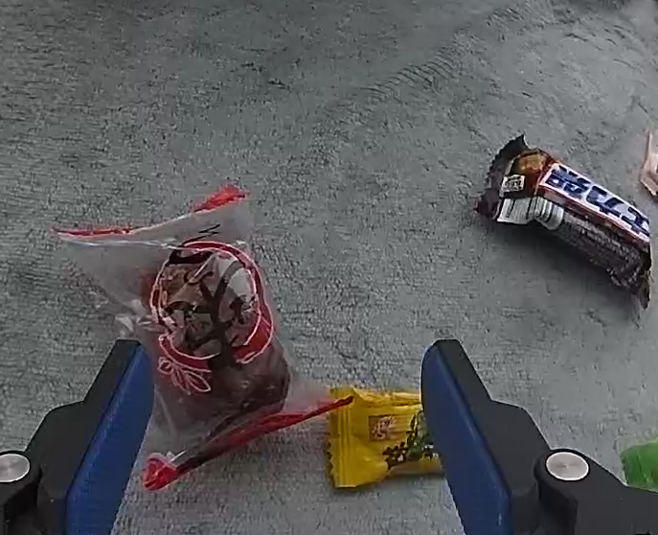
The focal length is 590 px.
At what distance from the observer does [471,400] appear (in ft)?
0.315

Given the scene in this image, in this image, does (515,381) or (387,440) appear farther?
(515,381)

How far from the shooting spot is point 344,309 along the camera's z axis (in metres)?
0.174

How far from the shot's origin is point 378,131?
0.679 feet

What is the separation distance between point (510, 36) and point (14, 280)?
0.237 meters

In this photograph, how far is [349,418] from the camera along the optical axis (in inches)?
6.08

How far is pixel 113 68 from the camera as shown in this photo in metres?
0.185

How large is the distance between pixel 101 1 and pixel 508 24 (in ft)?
0.612

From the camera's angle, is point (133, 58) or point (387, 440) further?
point (133, 58)

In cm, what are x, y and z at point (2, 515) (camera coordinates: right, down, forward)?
(-4.2, 3.4, 6.5)

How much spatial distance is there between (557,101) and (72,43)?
209 millimetres

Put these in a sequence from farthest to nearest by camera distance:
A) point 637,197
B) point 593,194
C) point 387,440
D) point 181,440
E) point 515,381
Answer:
point 637,197 > point 593,194 > point 515,381 > point 387,440 > point 181,440

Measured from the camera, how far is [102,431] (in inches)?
3.36

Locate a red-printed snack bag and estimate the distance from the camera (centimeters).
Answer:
[202,319], 12.8 centimeters

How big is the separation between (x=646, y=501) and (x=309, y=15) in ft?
0.688

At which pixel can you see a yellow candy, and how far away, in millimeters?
(381, 436), 152 millimeters

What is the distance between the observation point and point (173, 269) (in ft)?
0.435

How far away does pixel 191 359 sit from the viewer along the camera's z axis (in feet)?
0.416

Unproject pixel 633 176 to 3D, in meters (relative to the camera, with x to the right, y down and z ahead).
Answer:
(0.141, -0.038, 0.245)
